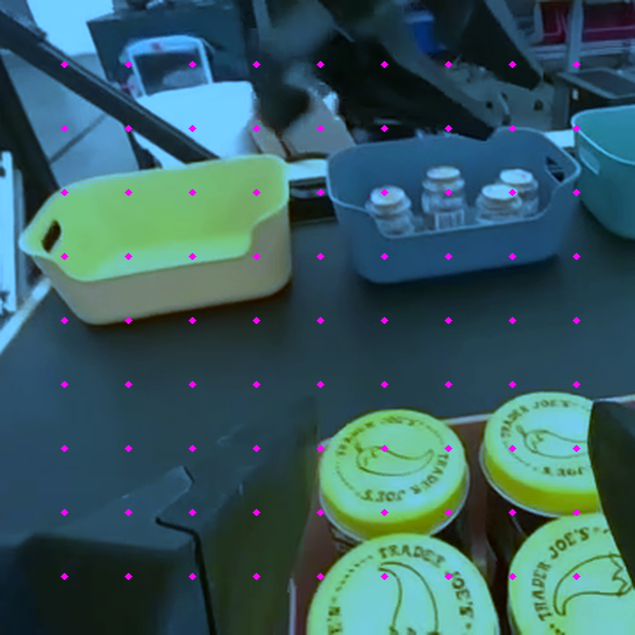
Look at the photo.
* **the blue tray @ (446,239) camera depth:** 18.0 inches
